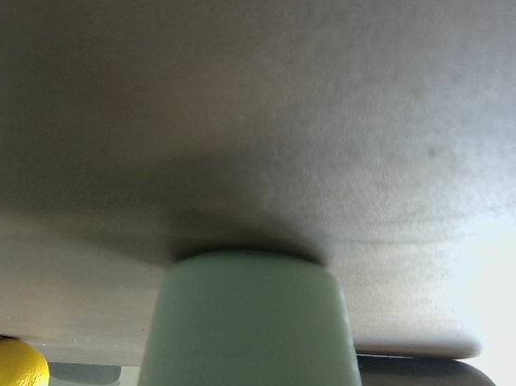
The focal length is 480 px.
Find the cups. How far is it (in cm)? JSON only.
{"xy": [253, 348], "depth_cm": 11.6}
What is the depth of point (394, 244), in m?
0.125
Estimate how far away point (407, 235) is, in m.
0.118
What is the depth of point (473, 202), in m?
0.097
